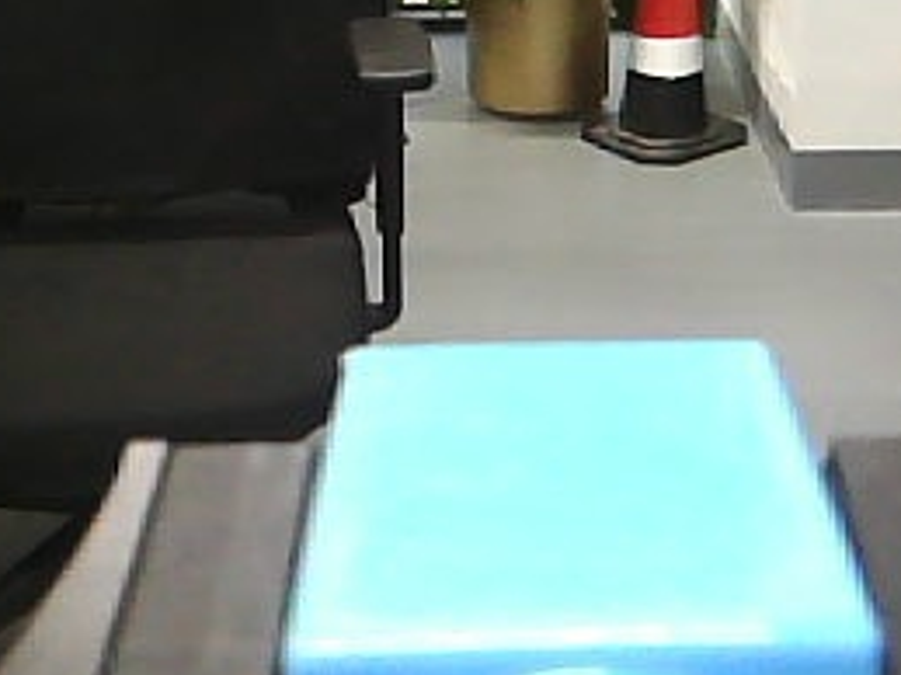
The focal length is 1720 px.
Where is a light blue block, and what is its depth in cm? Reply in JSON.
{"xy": [582, 634], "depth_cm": 8.1}
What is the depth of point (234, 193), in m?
1.940
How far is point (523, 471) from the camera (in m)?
0.095
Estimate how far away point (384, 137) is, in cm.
178.8
